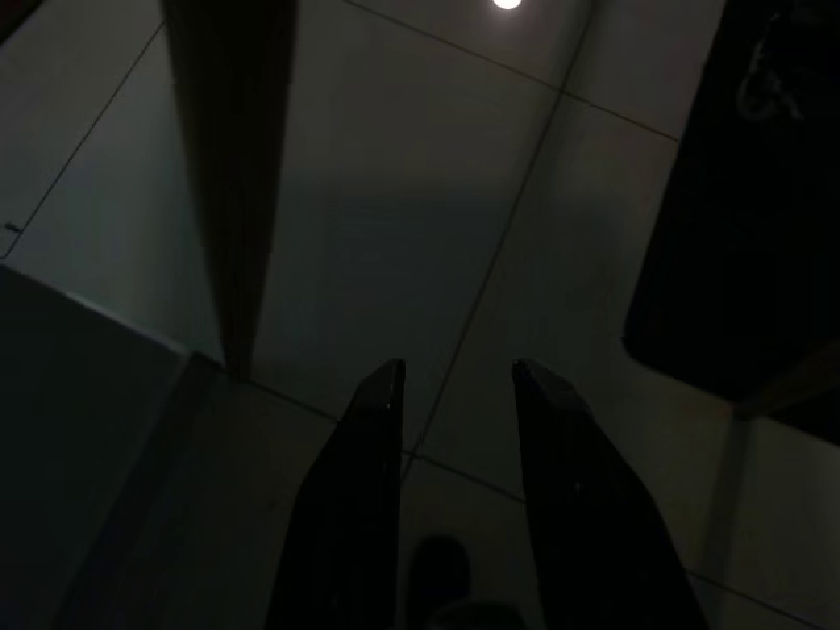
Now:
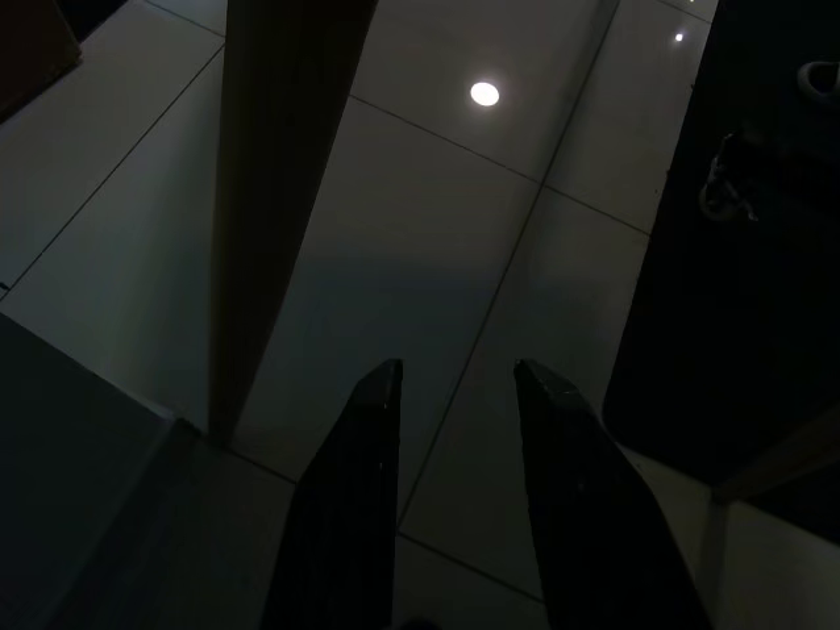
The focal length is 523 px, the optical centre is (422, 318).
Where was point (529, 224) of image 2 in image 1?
[547, 135]
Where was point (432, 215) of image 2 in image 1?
[442, 131]
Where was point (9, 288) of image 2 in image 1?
[21, 231]
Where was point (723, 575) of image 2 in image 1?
[742, 489]
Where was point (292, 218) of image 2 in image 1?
[258, 147]
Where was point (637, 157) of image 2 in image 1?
[668, 52]
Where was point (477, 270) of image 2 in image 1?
[491, 188]
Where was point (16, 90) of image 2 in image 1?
out of view
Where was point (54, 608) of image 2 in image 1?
[98, 530]
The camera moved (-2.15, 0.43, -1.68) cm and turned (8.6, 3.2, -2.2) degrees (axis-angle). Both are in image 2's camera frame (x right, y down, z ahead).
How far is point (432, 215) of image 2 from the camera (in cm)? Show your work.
Same point in image 1: (442, 131)
Lens distortion: small
Corrected for the turn = (442, 131) rotated by (-8.6, -3.2, 2.2) degrees = (418, 216)
Disparity in x = 418 - 432 = -14 px
Pixels from centre = 418 - 422 = -4 px
Depth = (focal length * move right - pixels from centre * move ahead) / disparity = (523 * (-2.15) - (-4) * (-1.68)) / (-14) = (-1124.45 - 6.72) / (-14) = -1131.17 / (-14) = 80.8 cm
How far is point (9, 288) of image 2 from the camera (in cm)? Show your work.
Same point in image 1: (21, 231)
Lens distortion: small
Corrected for the turn = (21, 231) rotated by (-8.6, -3.2, 2.2) degrees = (-18, 292)
Disparity in x = -18 - 9 = -27 px
Pixels from centre = -18 - 422 = -440 px
Depth = (focal length * move right - pixels from centre * move ahead) / disparity = (523 * (-2.15) - (-440) * (-1.68)) / (-27) = (-1124.45 - 739.2) / (-27) = -1863.65 / (-27) = 69.0 cm
